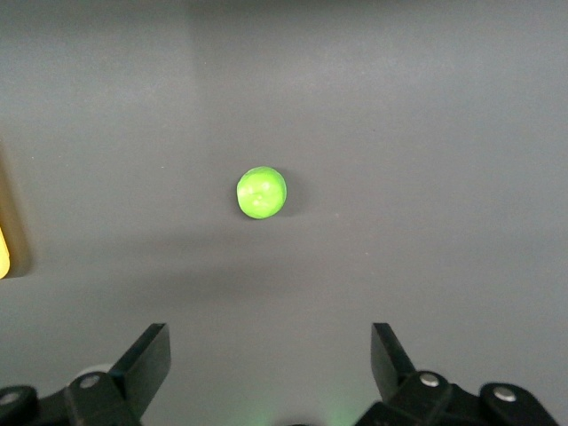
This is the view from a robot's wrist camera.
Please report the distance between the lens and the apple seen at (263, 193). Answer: 49.0 centimetres.
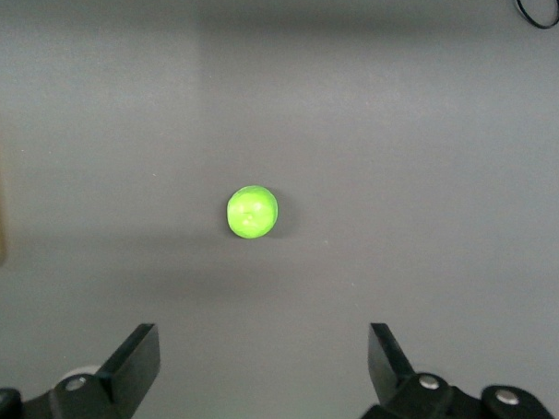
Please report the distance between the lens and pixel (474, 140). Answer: 54.3 centimetres.
